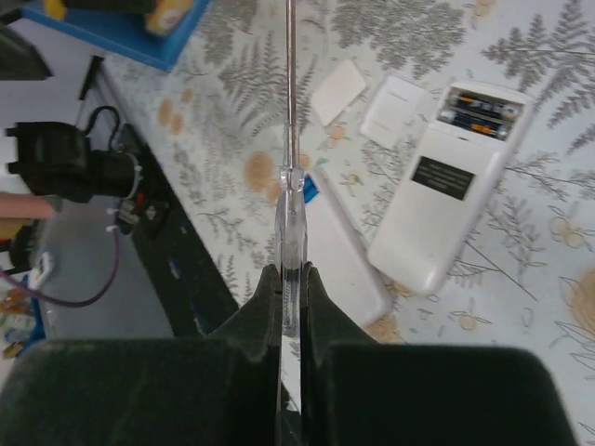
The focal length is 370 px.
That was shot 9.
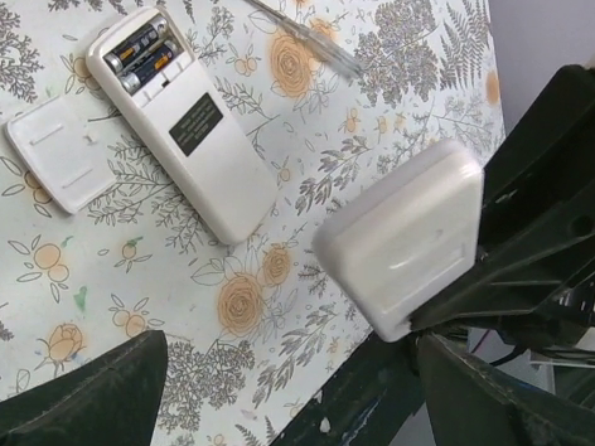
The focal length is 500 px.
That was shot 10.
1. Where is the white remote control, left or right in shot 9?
right
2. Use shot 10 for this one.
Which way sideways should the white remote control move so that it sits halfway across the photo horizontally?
right
